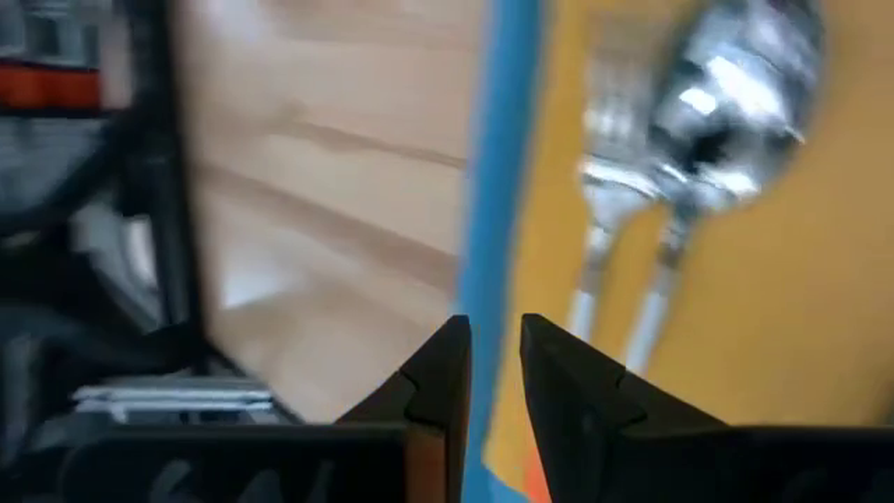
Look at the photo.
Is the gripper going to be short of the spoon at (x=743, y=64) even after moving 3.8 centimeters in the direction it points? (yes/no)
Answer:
No.
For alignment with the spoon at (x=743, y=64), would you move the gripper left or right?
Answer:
right
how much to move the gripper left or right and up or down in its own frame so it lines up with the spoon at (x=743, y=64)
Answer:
Right by 6.4 centimeters, up by 6.1 centimeters.
